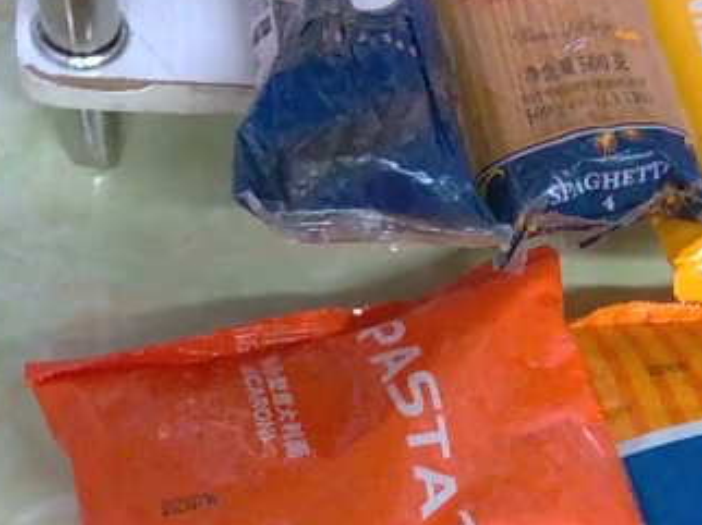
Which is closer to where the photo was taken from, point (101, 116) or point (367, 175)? point (367, 175)
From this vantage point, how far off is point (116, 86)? 28 centimetres
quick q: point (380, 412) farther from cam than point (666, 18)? no
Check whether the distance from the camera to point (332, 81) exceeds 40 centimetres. no
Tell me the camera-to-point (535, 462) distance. 27 centimetres
